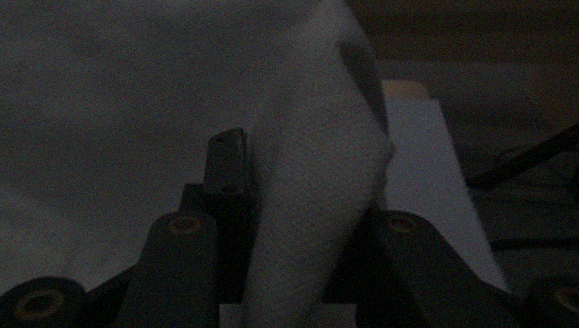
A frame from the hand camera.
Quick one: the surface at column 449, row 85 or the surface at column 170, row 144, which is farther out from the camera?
The surface at column 449, row 85.
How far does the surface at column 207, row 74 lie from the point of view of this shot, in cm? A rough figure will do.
13 centimetres.
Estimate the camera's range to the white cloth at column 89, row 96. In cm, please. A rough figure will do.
14 centimetres.
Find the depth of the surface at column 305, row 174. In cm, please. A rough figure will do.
8 centimetres.
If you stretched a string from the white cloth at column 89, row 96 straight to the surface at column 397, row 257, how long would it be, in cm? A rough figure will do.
13 centimetres.
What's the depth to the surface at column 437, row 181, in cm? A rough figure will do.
32 centimetres.
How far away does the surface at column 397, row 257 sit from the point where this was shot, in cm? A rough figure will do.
7 centimetres.
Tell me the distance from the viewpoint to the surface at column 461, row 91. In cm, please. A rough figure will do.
211 centimetres.
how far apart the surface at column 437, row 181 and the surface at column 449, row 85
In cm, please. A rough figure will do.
202 centimetres.
